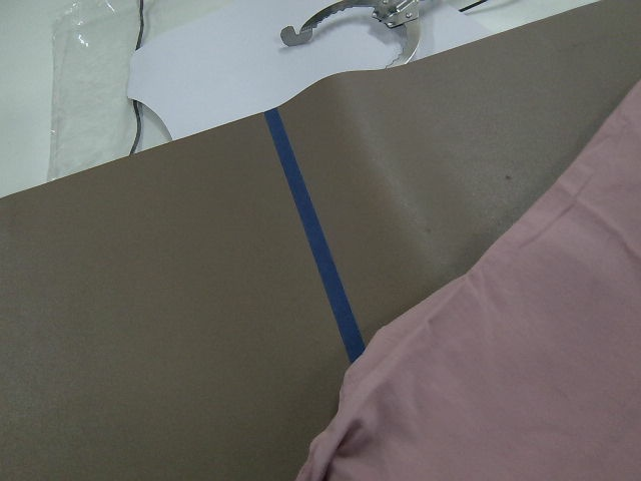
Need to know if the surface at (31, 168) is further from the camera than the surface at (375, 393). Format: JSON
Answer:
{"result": true}
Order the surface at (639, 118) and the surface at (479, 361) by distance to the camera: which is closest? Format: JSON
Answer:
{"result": "surface at (479, 361)"}
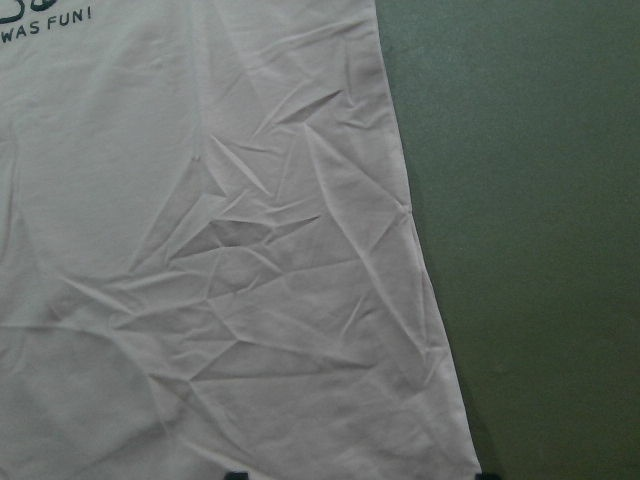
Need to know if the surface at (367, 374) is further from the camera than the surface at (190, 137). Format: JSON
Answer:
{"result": false}
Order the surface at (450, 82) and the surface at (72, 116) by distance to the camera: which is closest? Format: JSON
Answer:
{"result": "surface at (450, 82)"}
